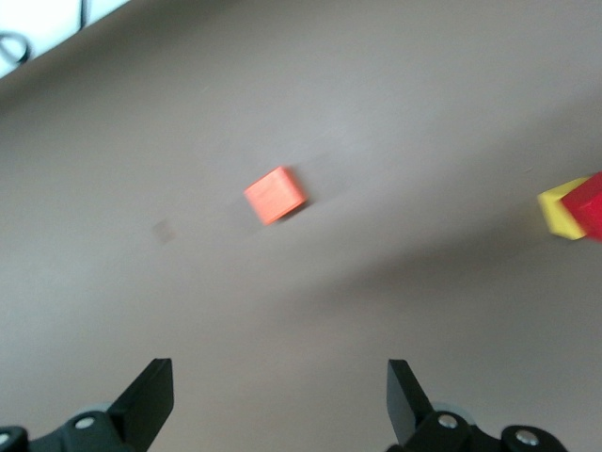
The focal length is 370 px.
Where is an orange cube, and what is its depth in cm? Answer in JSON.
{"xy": [275, 194], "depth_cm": 41.9}
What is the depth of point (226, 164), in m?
0.471
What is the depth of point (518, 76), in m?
0.401
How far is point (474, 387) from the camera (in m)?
0.465
